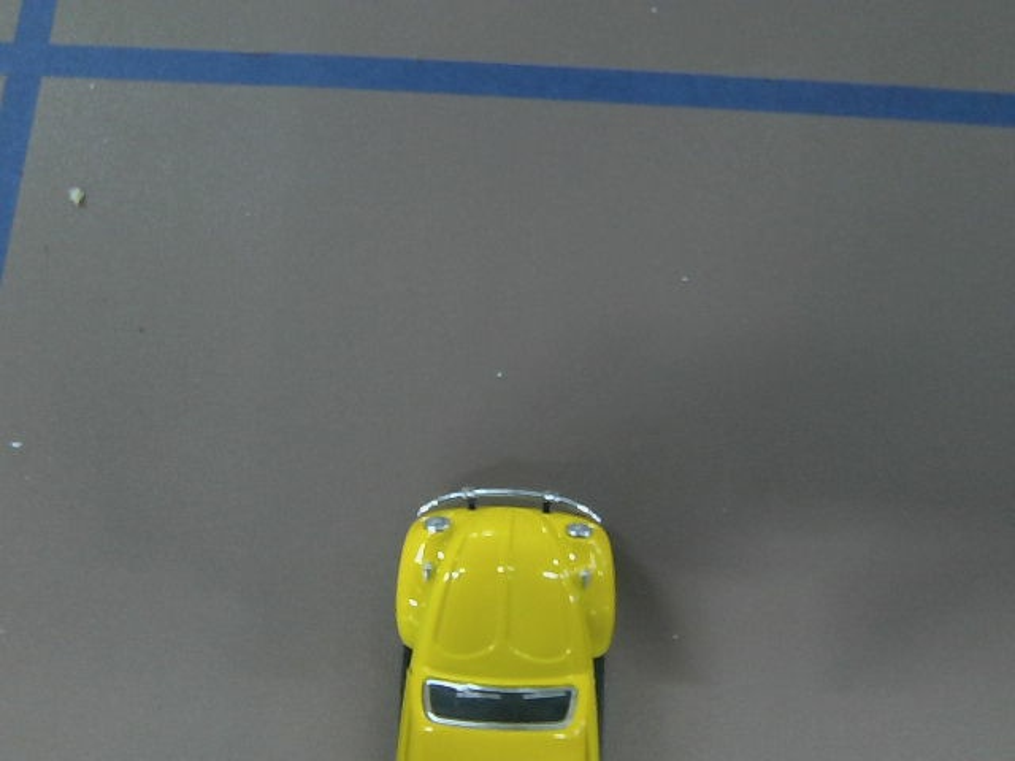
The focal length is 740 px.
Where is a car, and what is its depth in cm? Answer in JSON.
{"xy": [505, 598], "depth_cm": 15.4}
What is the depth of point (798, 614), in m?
0.177
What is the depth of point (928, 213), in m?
0.193
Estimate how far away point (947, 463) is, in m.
0.182
